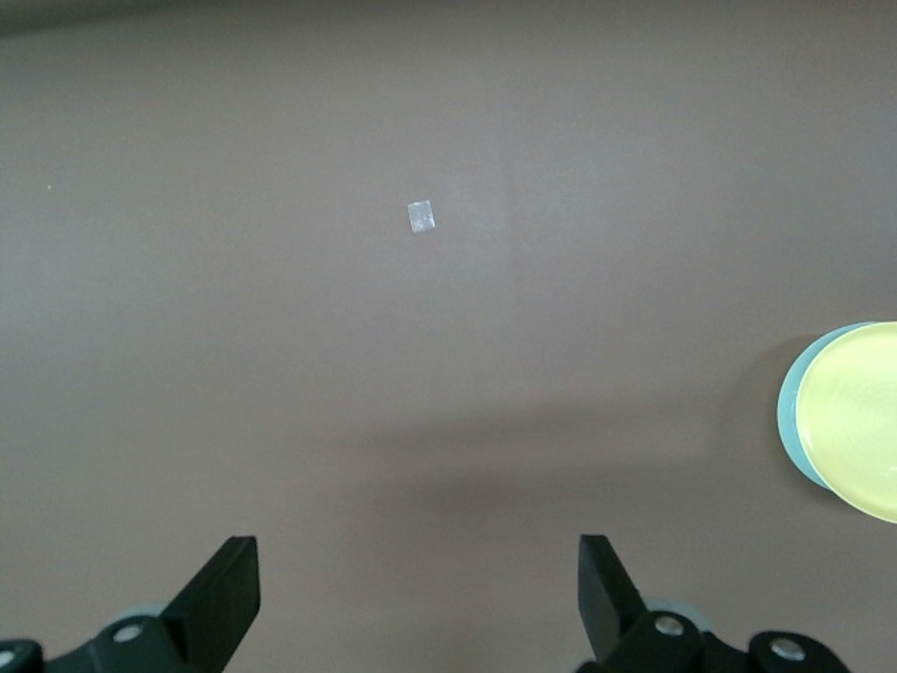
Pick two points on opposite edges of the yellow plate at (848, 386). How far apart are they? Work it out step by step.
Real size ≈ 16.8 cm
Opposite edges: (846, 334), (846, 501)
Size in the image = 501 − 334 = 167 px
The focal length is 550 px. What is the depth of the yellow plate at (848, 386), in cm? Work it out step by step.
Depth = focal length × real size ÷ size in the image = 550 × 16.8 ÷ 167 = 55.3 cm
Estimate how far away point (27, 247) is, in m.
0.599
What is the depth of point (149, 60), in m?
0.567
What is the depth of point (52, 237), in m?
0.596
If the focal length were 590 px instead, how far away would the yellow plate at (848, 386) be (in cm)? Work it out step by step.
Depth = focal length × real size ÷ size in the image = 590 × 16.8 ÷ 167 = 59.4 cm
